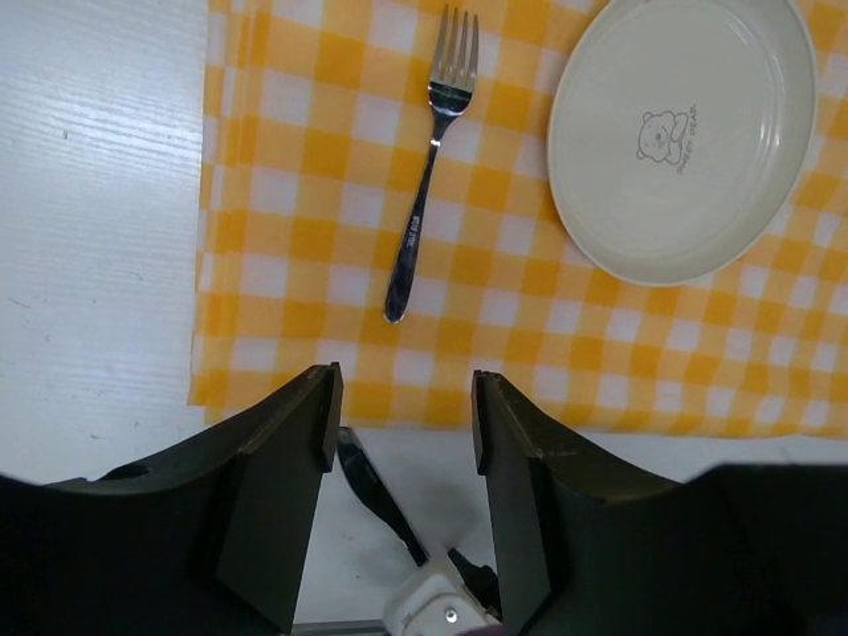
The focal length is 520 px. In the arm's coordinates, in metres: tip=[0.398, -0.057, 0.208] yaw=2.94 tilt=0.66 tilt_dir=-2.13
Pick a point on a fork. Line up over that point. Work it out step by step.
Fork: at (452, 76)
Going straight down, the gripper lands at: (337, 270)
Offset right in the image ≈ 0.069 m
Offset up in the image ≈ 0.113 m
Image right, in the arm's axes = (cos(yaw), sin(yaw)) = (cos(2.94), sin(2.94)) = (-0.980, 0.200)
Image up, in the arm's axes = (-sin(yaw), cos(yaw)) = (-0.200, -0.980)
Move = offset right × image right + offset up × image up = 0.069 × (-0.980, 0.200) + 0.113 × (-0.200, -0.980) = (-0.090, -0.097) m
Target = tip + move = (0.398, -0.057) + (-0.090, -0.097) = (0.308, -0.154) m
Length of the move = √((-0.090)² + (-0.097)²) = 0.132 m
Lined up before the move (within 0.02 m)? 0.132 ≥ 0.02, so no
